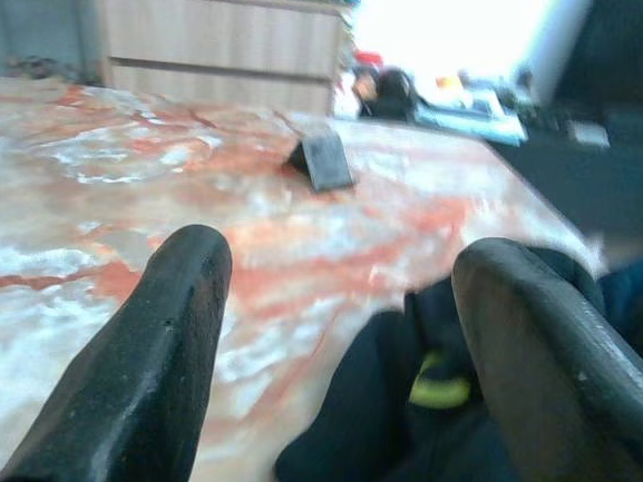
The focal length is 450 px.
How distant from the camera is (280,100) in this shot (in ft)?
3.494

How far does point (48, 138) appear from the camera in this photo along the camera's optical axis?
50.1cm

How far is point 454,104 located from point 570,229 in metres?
1.048

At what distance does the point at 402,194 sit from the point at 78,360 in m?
0.465

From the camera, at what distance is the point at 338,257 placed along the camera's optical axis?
366 millimetres

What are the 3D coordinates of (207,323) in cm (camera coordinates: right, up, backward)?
(-2.1, -1.5, -8.2)

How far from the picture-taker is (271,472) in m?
0.202

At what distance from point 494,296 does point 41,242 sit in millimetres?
337

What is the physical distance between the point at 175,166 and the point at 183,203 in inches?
3.46

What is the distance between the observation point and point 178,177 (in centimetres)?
45.7

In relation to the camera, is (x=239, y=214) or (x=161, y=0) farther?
(x=161, y=0)

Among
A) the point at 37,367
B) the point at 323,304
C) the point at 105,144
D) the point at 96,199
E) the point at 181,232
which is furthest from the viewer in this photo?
the point at 105,144

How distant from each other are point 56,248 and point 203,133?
30.9 centimetres

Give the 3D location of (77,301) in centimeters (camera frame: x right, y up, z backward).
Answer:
(-15.4, -3.8, -27.5)

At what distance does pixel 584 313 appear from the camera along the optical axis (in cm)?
7.1

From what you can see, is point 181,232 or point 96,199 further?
point 96,199

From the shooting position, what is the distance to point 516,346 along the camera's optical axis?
7.8 cm

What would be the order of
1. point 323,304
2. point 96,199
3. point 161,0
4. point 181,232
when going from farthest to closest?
point 161,0 > point 96,199 > point 323,304 > point 181,232

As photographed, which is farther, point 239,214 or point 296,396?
point 239,214

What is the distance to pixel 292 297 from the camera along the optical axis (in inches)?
12.24

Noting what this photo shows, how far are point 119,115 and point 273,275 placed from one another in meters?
0.420

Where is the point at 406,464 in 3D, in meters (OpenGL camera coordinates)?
(0.033, -0.088, -0.176)

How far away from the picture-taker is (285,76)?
1036mm
